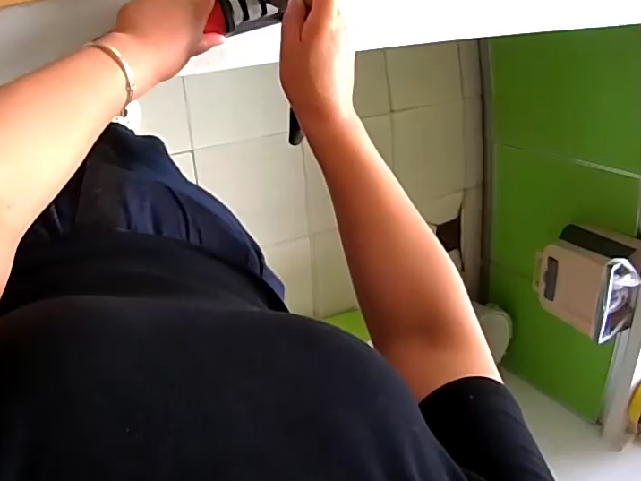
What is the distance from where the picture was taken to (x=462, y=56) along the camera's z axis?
1.66m

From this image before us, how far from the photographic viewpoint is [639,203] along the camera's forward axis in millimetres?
1213

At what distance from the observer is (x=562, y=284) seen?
52.63 inches

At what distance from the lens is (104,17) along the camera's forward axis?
473 millimetres

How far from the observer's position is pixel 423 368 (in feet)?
1.18

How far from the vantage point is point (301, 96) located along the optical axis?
1.455 feet

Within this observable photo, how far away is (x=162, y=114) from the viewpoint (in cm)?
125.2

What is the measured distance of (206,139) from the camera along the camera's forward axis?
1320 millimetres
